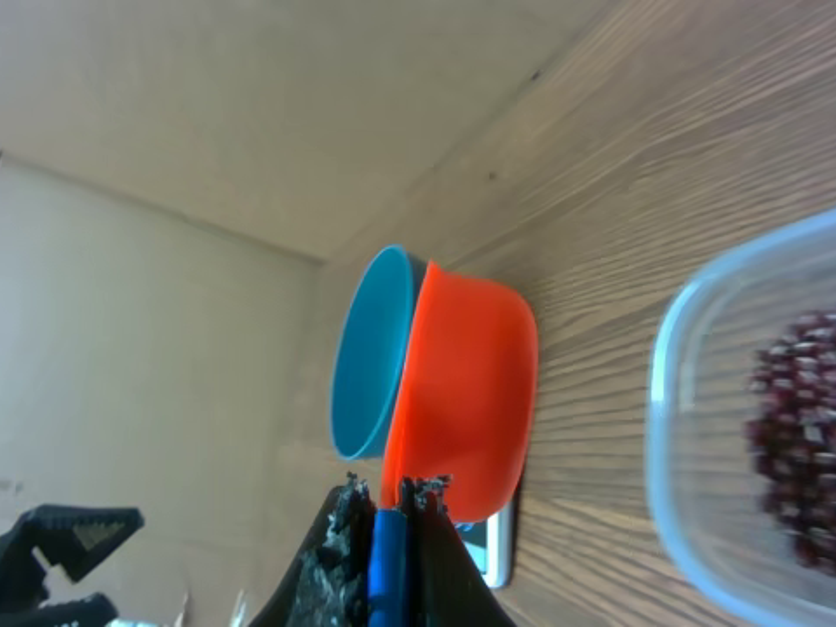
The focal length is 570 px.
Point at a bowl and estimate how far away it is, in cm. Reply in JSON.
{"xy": [380, 312], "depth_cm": 50.7}
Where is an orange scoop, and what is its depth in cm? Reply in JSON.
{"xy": [462, 424], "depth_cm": 11.9}
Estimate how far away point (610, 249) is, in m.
0.362
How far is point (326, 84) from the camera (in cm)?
60.6
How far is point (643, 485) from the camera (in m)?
0.289
